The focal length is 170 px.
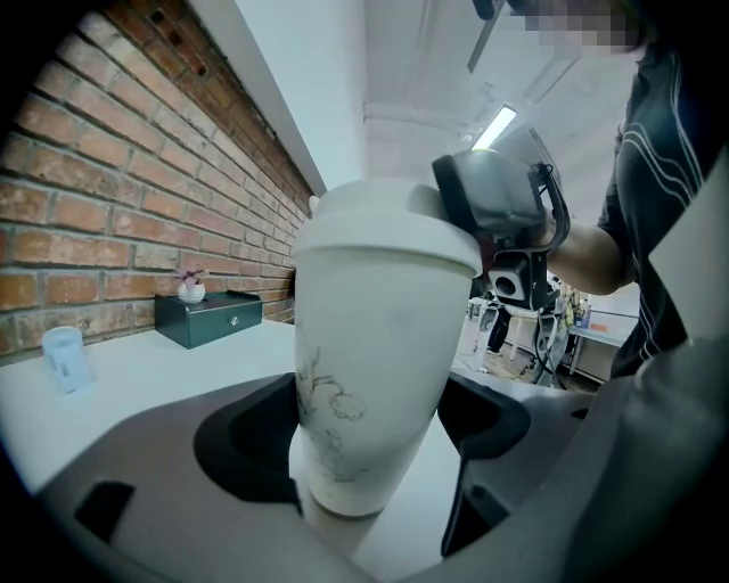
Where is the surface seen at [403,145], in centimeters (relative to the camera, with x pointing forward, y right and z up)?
(199.7, 56.0, 208.6)

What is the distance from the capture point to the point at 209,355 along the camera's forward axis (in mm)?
225

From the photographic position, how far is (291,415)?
2.49 inches

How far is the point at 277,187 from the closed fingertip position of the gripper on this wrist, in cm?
81.5

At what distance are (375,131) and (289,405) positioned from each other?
9.191ft

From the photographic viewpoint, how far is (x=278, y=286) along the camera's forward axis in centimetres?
79.8

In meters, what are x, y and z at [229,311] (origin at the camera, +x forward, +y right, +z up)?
(0.323, -0.299, -0.046)

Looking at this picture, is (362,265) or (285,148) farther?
(285,148)

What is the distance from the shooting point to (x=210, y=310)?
26.9 centimetres

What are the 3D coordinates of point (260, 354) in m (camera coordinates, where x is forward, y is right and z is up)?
(0.283, -0.195, -0.120)

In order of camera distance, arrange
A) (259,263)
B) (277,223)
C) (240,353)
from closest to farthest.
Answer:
(240,353) < (259,263) < (277,223)

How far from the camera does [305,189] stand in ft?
2.943

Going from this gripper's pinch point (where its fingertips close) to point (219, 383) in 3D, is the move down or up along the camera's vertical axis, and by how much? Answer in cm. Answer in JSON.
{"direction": "down", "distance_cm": 7.2}

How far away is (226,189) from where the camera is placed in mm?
378

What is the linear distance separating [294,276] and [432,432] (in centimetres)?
97.6

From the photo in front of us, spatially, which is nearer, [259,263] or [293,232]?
[259,263]

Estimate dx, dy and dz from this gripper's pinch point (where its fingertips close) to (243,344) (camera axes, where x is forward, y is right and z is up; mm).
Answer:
(191, -256, -57)

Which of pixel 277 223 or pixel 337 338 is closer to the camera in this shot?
pixel 337 338

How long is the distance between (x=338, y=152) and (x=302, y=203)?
1.445 feet

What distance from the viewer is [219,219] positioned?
38.5cm

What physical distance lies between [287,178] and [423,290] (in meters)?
0.916

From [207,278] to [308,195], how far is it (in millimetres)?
796

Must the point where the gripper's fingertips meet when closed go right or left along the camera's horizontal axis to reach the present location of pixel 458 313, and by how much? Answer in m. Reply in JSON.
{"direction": "right", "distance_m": 0.024}

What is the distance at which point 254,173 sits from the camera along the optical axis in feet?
1.550

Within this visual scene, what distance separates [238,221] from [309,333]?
0.618 meters

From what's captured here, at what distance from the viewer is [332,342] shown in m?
0.050

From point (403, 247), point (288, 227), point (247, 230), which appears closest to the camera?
point (403, 247)
